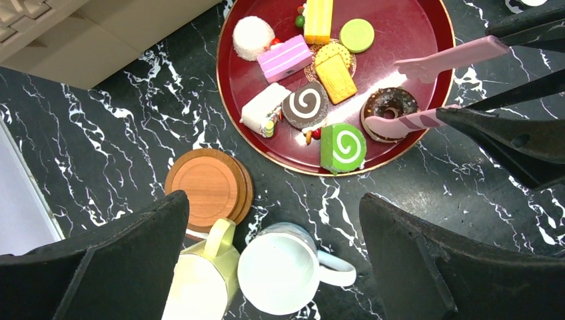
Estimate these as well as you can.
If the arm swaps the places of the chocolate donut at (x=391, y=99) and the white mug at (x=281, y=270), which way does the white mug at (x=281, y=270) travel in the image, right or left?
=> right
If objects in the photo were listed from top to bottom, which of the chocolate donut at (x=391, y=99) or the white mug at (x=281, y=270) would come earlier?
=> the chocolate donut
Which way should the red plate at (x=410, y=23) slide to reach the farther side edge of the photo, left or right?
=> left
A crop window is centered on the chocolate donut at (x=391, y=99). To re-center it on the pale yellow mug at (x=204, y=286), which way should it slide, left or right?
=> left
